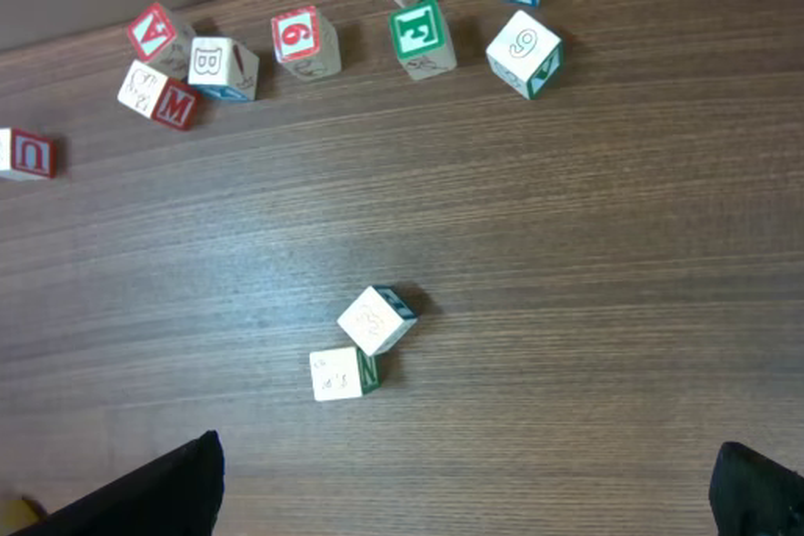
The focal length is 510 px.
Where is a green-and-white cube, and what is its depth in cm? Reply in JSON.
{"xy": [418, 25], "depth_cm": 29.2}
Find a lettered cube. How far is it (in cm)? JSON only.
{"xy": [14, 153], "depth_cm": 35.4}
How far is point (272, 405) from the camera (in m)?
0.34
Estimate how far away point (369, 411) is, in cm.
32.5
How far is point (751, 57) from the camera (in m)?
0.28
